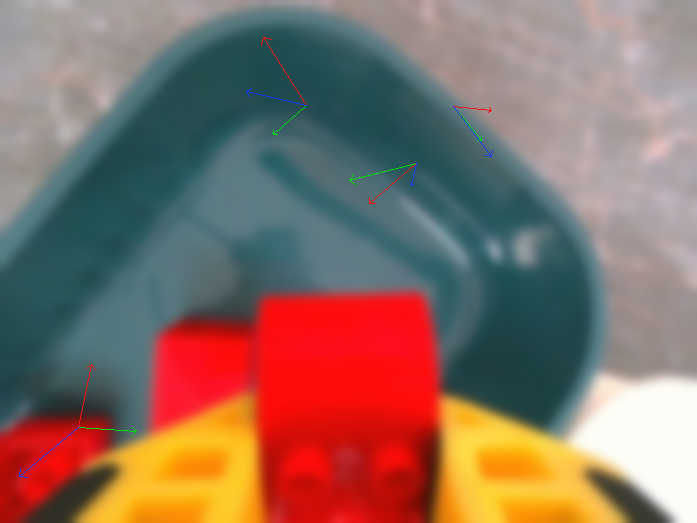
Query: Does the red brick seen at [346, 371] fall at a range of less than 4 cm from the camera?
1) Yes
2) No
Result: 2) No
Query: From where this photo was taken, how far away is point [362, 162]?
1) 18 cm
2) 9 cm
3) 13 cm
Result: 1) 18 cm
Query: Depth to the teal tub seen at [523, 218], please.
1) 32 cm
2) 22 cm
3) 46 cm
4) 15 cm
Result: 4) 15 cm
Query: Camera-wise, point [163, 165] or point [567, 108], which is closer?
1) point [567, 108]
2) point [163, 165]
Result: 2) point [163, 165]
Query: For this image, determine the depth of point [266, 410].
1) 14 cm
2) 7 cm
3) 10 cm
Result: 2) 7 cm
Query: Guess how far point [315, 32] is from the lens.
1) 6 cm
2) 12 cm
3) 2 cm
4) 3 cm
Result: 2) 12 cm
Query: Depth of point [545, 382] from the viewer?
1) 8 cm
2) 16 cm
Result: 2) 16 cm
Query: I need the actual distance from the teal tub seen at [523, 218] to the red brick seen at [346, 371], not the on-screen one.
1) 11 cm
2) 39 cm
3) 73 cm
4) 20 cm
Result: 1) 11 cm
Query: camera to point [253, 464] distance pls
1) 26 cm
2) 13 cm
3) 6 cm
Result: 3) 6 cm
